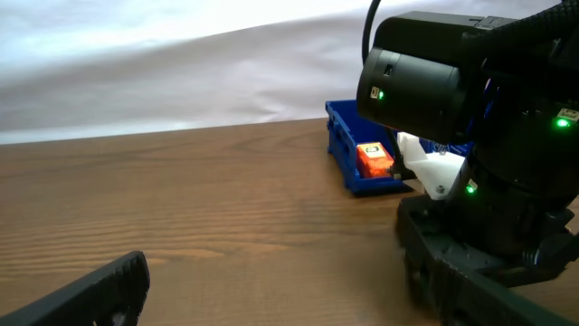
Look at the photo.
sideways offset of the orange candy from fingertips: right 10 centimeters
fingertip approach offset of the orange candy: 29 centimeters
